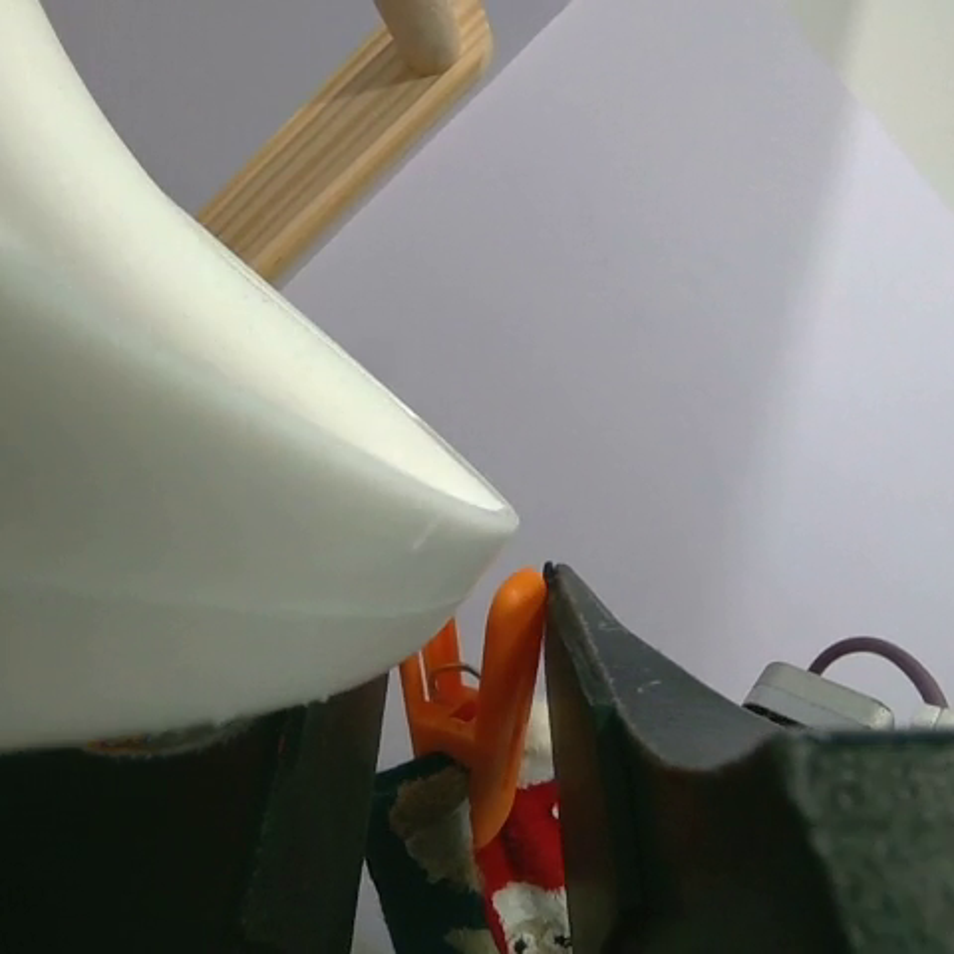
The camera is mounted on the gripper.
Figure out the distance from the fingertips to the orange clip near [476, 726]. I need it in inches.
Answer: 1.1 inches.
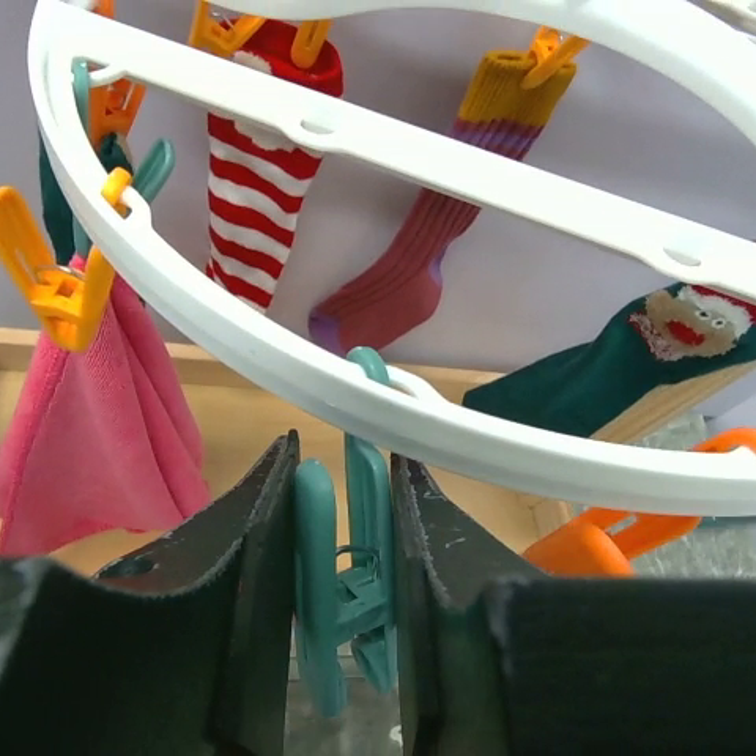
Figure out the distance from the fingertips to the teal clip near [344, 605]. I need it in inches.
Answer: 1.4 inches.
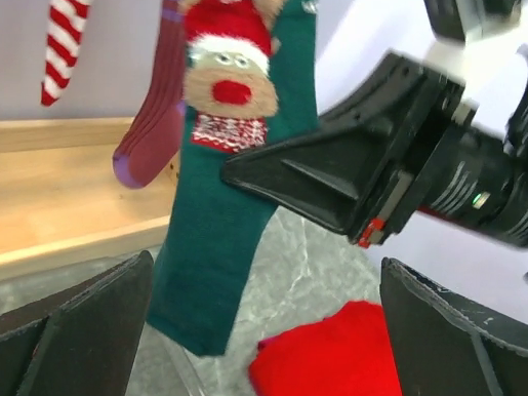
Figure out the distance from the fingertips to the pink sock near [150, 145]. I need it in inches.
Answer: 17.1 inches.
